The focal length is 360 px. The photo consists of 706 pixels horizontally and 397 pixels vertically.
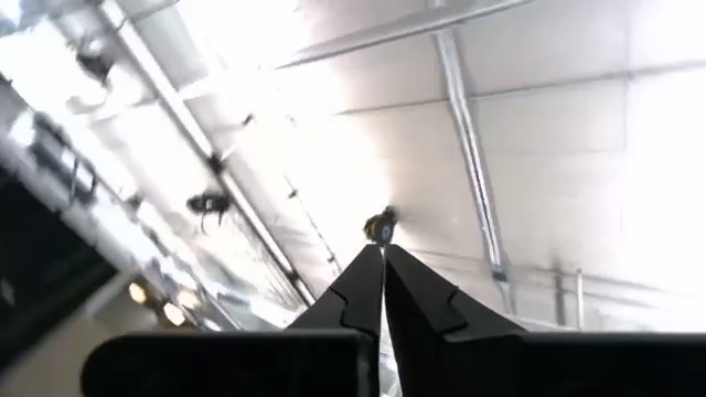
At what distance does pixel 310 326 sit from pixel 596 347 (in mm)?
40

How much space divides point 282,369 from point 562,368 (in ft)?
0.092

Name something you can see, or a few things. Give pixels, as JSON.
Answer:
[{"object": "ceiling", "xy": [430, 176]}]

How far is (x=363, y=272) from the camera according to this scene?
0.271 feet

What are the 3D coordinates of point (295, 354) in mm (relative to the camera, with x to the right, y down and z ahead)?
(-6, 15, 35)

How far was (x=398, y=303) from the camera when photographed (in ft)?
0.295

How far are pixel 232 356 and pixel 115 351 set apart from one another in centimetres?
1.1

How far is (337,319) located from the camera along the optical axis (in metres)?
0.062

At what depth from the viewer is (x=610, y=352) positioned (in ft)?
0.114

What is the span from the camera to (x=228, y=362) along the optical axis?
0.116ft

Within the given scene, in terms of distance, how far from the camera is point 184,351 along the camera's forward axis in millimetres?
35

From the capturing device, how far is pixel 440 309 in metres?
0.067

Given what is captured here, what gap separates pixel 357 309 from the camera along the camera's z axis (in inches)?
2.60

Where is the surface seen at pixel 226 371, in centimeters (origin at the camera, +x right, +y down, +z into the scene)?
(-1.3, 1.7, 3.6)
